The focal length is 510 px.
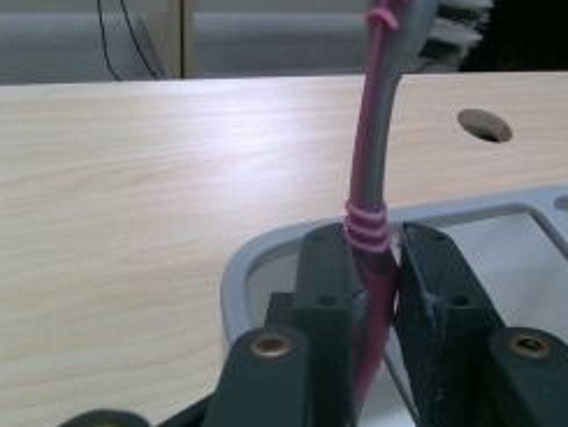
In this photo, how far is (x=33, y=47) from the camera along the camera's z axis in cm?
147.9

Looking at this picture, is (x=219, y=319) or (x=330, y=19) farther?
(x=330, y=19)

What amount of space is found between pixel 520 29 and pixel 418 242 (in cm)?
156.3

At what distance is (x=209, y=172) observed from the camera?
1.080 feet

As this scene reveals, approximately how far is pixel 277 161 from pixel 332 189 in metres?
0.044

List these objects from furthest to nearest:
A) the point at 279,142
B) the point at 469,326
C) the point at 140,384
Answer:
the point at 279,142 → the point at 140,384 → the point at 469,326

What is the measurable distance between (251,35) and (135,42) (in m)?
0.410

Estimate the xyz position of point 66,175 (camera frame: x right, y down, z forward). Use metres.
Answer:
(-0.128, -0.022, 0.310)

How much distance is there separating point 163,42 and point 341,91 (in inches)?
46.00

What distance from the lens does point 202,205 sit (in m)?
0.306

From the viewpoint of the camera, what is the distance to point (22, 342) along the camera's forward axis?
0.753ft

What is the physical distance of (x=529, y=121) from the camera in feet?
1.440

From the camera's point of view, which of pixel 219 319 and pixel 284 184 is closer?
pixel 219 319

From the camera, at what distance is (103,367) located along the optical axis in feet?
0.738

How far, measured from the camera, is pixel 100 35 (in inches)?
56.05

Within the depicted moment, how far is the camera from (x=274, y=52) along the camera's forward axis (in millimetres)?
1748

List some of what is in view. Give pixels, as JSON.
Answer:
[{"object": "toothbrush", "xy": [379, 131]}]

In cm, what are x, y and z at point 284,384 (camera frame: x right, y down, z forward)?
(0.0, 2.1, 6.2)
